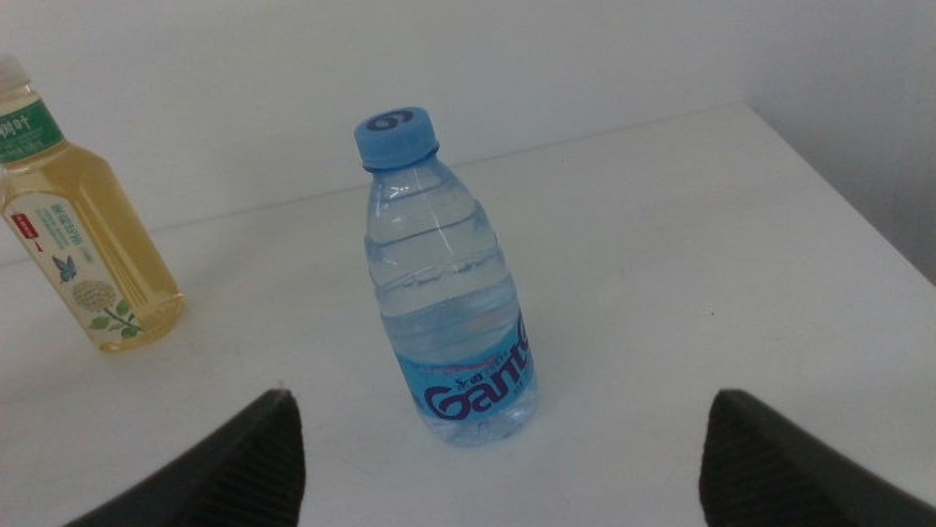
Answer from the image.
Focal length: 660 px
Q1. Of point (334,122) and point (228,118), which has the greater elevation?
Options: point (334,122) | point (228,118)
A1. point (228,118)

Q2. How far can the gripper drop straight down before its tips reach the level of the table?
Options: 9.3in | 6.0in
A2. 6.0in

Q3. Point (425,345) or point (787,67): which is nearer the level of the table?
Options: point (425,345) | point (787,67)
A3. point (787,67)

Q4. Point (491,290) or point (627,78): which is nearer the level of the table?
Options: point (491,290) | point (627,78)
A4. point (627,78)

